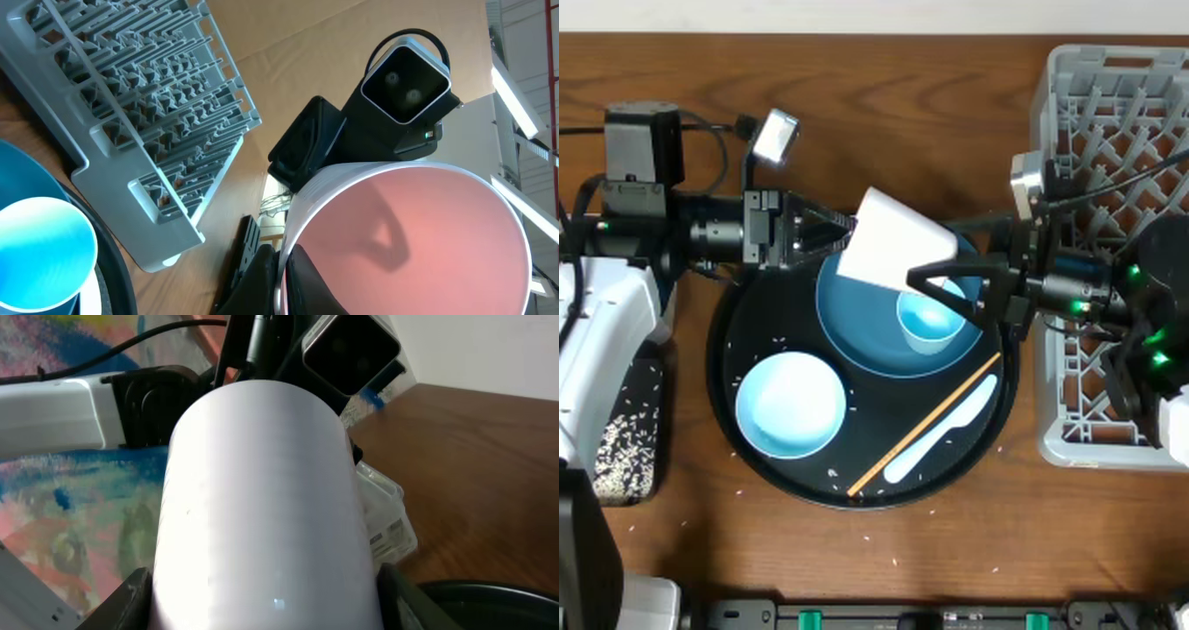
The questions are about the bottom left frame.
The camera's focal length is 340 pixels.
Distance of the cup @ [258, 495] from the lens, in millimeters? About 85 mm
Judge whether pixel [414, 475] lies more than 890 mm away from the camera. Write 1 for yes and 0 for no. 0
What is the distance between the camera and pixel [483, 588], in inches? About 13.9 in
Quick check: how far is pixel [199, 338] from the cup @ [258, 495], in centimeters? About 81.3 cm
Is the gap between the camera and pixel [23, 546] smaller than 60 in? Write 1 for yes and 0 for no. 1
